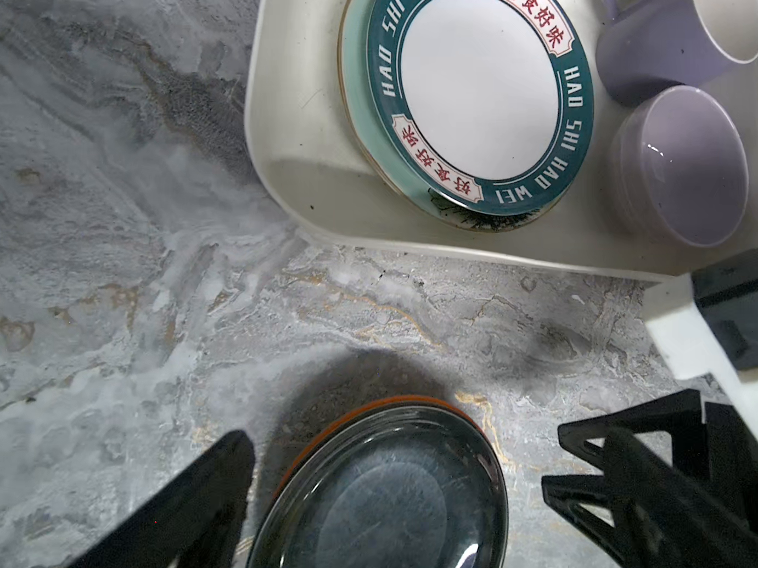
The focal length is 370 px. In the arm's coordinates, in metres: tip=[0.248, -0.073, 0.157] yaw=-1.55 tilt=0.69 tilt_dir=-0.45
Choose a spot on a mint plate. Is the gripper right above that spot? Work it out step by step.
Mint plate: pixel (353, 65)
Spot straight below the gripper: (343, 364)
Error right in the picture ≈ -0.003 m
Error up in the picture ≈ 0.171 m
Picture right, in the arm's axes = (cos(yaw), sin(yaw)) = (cos(-1.55), sin(-1.55)) = (0.021, -1.000)
Picture up, in the arm's axes = (-sin(yaw), cos(yaw)) = (1.000, 0.021)
Move = error right × picture right + error up × picture up = -0.003 × (0.021, -1.000) + 0.171 × (1.000, 0.021) = (0.171, 0.007) m
Goal = tip + move = (0.248, -0.073) + (0.171, 0.007) = (0.419, -0.066) m
Length of the move = √(0.171² + 0.007²) = 0.171 m
Lined up (within 0.02 m)? 0.171 ≥ 0.02, so no
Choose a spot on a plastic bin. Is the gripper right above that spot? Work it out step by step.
Plastic bin: pixel (299, 75)
Spot straight below the gripper: (343, 364)
Error right in the picture ≈ -0.034 m
Error up in the picture ≈ 0.171 m
Picture right, in the arm's axes = (cos(yaw), sin(yaw)) = (cos(-1.55), sin(-1.55)) = (0.021, -1.000)
Picture up, in the arm's axes = (-sin(yaw), cos(yaw)) = (1.000, 0.021)
Move = error right × picture right + error up × picture up = -0.034 × (0.021, -1.000) + 0.171 × (1.000, 0.021) = (0.170, 0.038) m
Goal = tip + move = (0.248, -0.073) + (0.170, 0.038) = (0.418, -0.035) m
Length of the move = √(0.170² + 0.038²) = 0.174 m
Lined up (within 0.02 m)? 0.174 ≥ 0.02, so no
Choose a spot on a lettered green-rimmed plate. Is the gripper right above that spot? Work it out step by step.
Lettered green-rimmed plate: pixel (481, 83)
Spot straight below the gripper: (343, 364)
Error right in the picture ≈ 0.093 m
Error up in the picture ≈ 0.187 m
Picture right, in the arm's axes = (cos(yaw), sin(yaw)) = (cos(-1.55), sin(-1.55)) = (0.021, -1.000)
Picture up, in the arm's axes = (-sin(yaw), cos(yaw)) = (1.000, 0.021)
Move = error right × picture right + error up × picture up = 0.093 × (0.021, -1.000) + 0.187 × (1.000, 0.021) = (0.189, -0.089) m
Goal = tip + move = (0.248, -0.073) + (0.189, -0.089) = (0.437, -0.162) m
Length of the move = √(0.189² + (-0.089)²) = 0.209 m
Lined up (within 0.02 m)? 0.209 ≥ 0.02, so no
